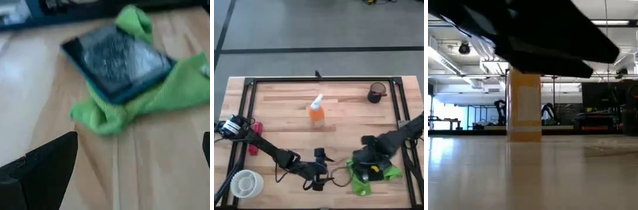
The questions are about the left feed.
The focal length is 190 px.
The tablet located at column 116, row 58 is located 0.191 m from the end effector's fingertips.
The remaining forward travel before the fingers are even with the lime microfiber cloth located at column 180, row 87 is 0.125 m.
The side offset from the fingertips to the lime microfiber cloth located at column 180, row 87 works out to 0.058 m to the right.
